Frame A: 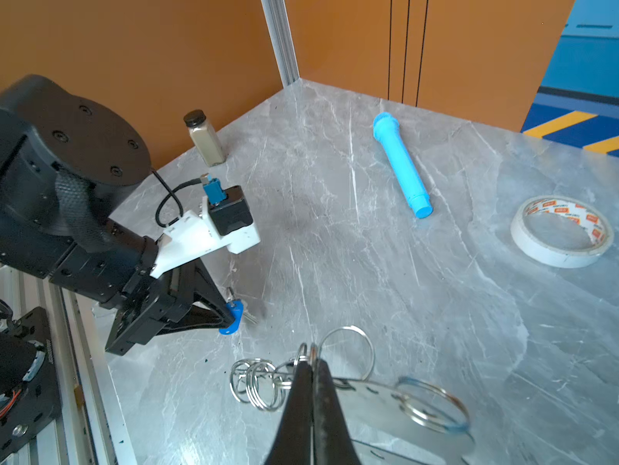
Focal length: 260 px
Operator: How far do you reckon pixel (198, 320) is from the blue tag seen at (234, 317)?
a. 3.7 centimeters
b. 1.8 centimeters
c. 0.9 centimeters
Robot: a
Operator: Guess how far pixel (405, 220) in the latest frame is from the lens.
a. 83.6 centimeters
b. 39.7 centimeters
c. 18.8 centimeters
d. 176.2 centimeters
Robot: b
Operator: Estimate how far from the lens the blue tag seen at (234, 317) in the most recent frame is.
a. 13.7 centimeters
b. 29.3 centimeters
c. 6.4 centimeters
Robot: b
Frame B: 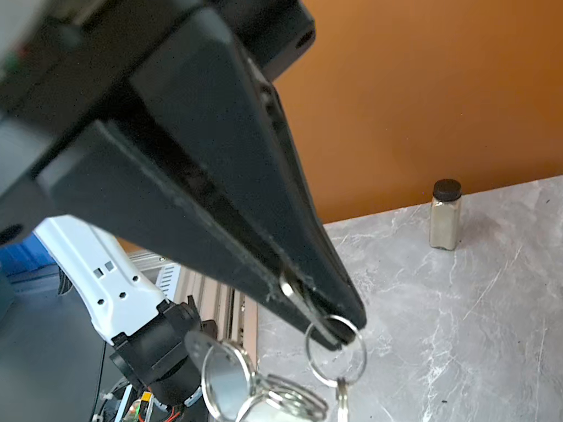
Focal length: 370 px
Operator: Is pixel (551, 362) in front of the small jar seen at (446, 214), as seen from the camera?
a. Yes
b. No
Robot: a
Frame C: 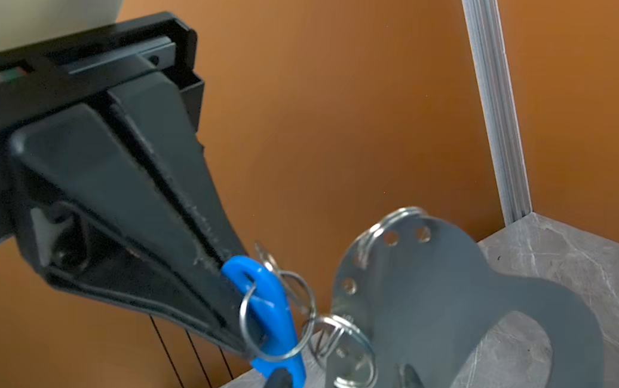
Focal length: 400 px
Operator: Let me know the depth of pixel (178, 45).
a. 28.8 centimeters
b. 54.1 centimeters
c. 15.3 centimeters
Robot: c
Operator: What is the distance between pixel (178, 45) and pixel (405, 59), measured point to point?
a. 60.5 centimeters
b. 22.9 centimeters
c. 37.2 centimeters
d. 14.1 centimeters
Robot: a
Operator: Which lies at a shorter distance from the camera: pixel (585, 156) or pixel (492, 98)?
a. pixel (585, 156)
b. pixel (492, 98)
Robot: a
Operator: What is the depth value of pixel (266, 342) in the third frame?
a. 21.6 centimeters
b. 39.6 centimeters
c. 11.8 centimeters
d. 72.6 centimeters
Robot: c
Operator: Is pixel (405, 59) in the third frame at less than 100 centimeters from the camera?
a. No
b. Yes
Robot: b
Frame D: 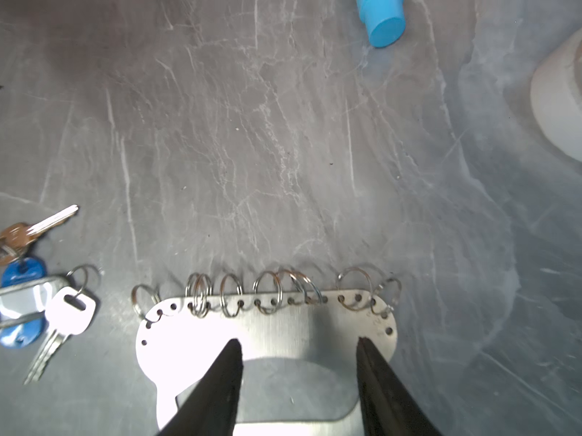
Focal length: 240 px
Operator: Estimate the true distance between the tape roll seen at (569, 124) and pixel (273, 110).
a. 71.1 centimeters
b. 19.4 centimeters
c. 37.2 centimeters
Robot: b
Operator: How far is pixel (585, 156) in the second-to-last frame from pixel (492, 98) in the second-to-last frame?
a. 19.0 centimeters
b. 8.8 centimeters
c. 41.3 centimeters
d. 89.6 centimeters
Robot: a
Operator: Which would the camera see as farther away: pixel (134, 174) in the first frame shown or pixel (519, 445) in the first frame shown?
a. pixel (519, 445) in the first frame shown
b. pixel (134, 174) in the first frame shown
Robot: a
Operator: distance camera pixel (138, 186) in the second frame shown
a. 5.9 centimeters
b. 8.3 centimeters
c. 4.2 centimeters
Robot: b
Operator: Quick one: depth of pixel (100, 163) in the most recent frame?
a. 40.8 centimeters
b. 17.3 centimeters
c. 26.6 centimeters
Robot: b
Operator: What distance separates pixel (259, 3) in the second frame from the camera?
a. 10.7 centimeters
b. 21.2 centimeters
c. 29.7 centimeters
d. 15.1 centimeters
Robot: a
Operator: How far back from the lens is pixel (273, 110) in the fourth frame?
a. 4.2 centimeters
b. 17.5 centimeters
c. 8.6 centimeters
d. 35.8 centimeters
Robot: b
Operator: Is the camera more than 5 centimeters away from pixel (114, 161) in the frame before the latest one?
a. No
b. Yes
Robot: b
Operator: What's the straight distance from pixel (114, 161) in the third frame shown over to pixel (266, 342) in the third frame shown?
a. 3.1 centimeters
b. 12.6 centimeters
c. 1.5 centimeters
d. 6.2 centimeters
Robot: d
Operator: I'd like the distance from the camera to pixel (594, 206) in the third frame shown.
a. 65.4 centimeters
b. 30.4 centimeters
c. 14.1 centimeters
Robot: a
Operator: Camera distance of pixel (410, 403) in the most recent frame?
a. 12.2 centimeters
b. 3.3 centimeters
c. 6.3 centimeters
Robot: c
